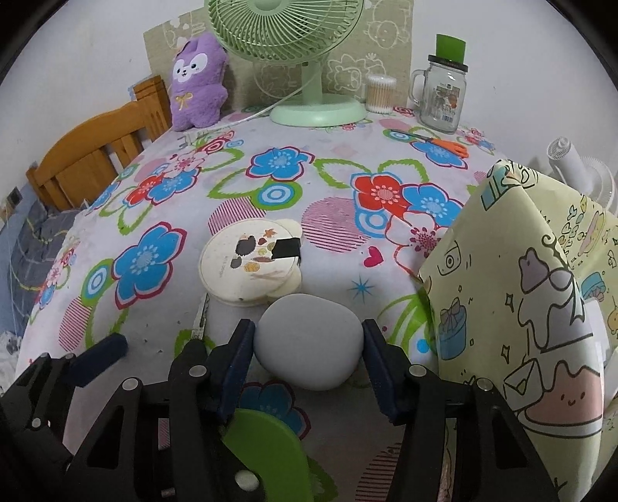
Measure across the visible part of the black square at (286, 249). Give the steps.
True size ≈ 1.9 cm
Edge pixels: (272, 249), (299, 249)
Size in the image = 299 - 272 = 27 px
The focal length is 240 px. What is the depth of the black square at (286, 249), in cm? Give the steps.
Distance = focal length * true size / size in the image = 240 * 1.9 / 27 = 16.9 cm
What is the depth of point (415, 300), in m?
0.143
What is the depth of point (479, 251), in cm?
7.8
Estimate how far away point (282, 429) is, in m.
0.096
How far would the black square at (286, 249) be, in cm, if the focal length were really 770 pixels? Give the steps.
Distance = focal length * true size / size in the image = 770 * 1.9 / 27 = 54.2 cm
